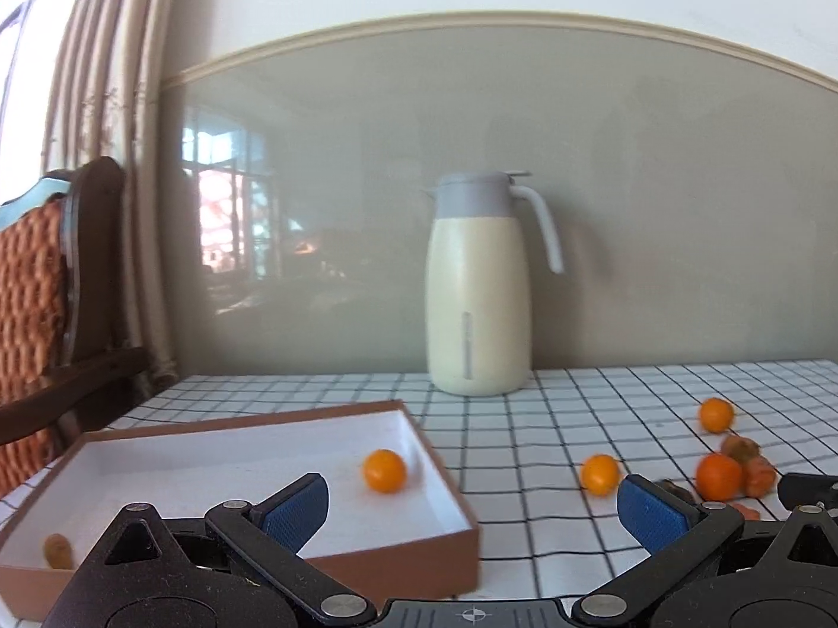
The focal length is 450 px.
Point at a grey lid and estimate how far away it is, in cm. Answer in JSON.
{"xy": [475, 197], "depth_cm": 49.6}
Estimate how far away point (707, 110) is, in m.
0.569
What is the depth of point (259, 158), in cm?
60.4
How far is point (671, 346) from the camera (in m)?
0.676
